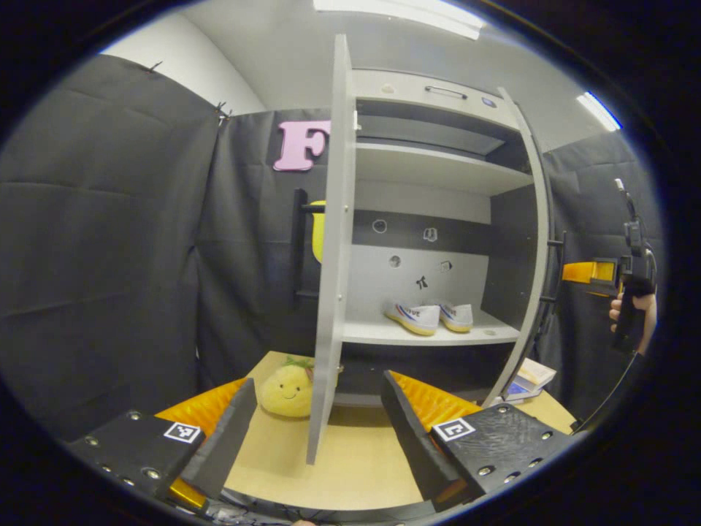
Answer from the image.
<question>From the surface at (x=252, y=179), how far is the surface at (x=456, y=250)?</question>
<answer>96.8 cm</answer>
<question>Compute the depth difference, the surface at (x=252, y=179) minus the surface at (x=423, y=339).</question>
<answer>52.1 cm</answer>
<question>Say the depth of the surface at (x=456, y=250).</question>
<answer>67.6 cm</answer>
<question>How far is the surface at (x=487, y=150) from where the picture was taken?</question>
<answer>63.0 cm</answer>
